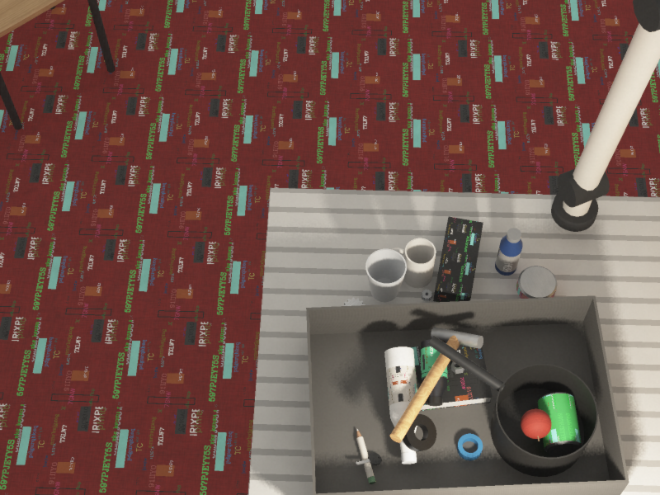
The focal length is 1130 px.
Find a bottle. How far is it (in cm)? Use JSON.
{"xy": [401, 389], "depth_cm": 226.6}
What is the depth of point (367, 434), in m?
2.315
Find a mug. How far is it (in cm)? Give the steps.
Pixel: (418, 261)
Edge pixels: (410, 241), (427, 284)
Apparent size = √((427 − 410)² + (284 − 241)²) = 46 px
Actual size ≈ 10.5 cm
Depth = focal length × actual size / apparent size = 1130 × 10.5 / 46 = 257.9 cm
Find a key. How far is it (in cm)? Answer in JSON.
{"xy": [371, 459], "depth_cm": 227.2}
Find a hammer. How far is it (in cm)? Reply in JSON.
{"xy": [433, 377], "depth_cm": 225.5}
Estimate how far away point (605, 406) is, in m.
2.275
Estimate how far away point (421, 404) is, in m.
2.222
